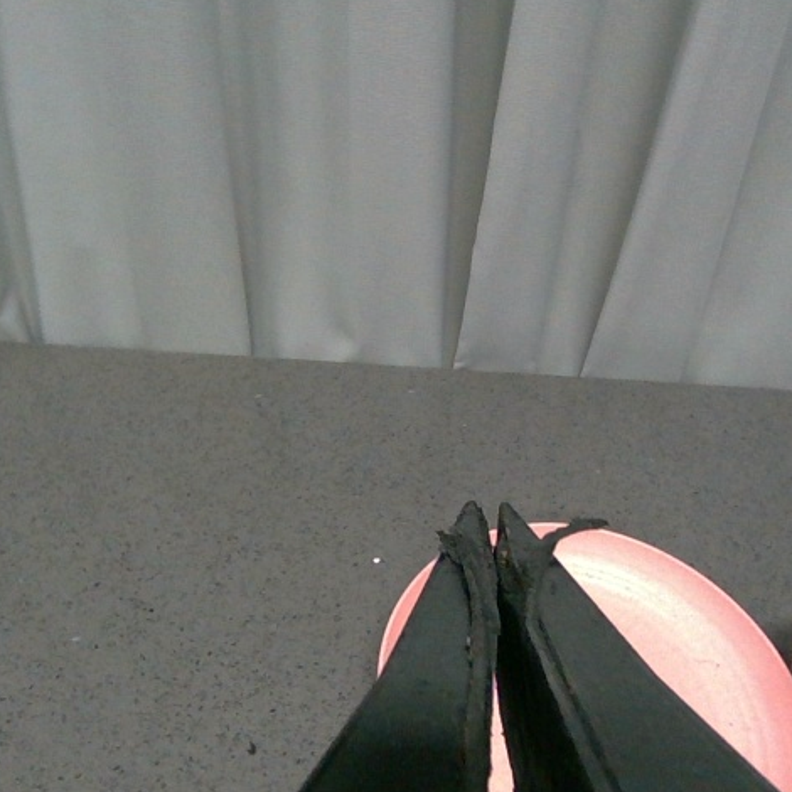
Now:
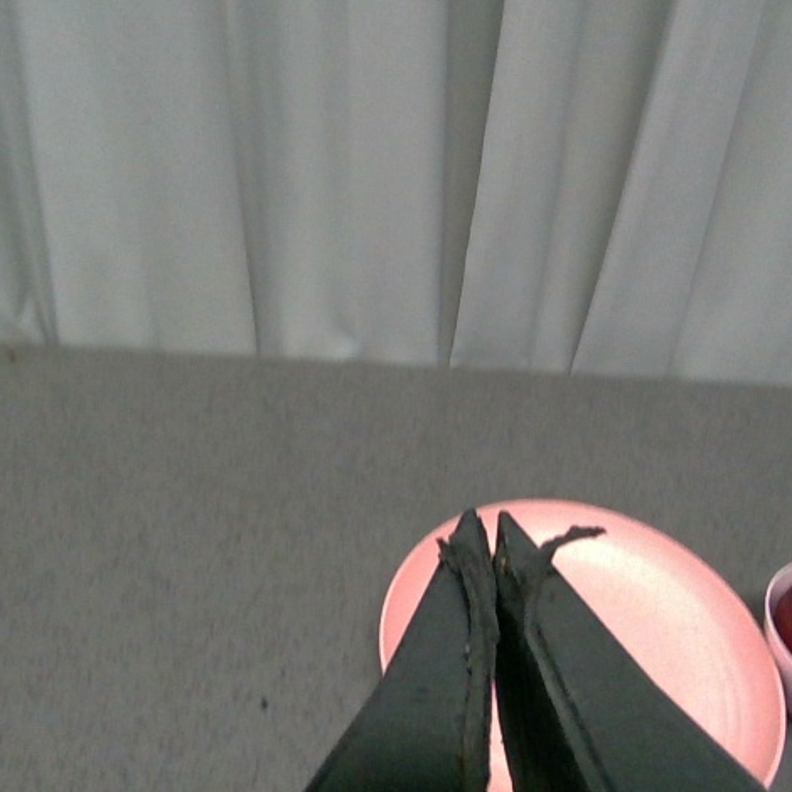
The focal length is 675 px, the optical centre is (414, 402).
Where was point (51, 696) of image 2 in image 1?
[21, 740]
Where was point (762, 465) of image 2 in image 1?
[783, 479]
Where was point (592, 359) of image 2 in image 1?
[603, 362]
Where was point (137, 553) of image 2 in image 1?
[119, 575]
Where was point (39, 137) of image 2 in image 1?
[18, 124]
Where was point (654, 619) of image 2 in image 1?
[673, 653]
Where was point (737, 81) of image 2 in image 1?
[766, 69]
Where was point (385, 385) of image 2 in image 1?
[385, 388]
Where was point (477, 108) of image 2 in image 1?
[486, 96]
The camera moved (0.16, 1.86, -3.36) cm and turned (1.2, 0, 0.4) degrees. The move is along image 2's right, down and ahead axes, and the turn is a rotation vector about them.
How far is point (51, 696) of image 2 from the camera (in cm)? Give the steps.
Match in image 1: (21, 740)
Lens distortion: small
With the camera's turn undone = (21, 740) rotated by (-1.2, 0, -0.4) degrees = (19, 761)
Disparity in y = 761 - 696 = 65 px
Pixels from centre = 761 - 402 = 359 px
Depth = (focal length × move down - pixels from centre × move ahead) / disparity = (675 × 1.86 - 359 × (-3.36)) / 65 = (1255.5 - (-1206.24)) / 65 = 2461.74 / 65 = 37.9 cm
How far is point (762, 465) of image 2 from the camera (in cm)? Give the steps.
Match in image 1: (783, 479)
Lens distortion: small
With the camera's turn undone = (783, 479) rotated by (-1.2, 0, -0.4) degrees = (785, 491)
Disparity in y = 491 - 465 = 26 px
Pixels from centre = 491 - 402 = 89 px
Depth = (focal length × move down - pixels from centre × move ahead) / disparity = (675 × 1.86 - 89 × (-3.36)) / 26 = (1255.5 - (-299.04)) / 26 = 1554.54 / 26 = 59.8 cm
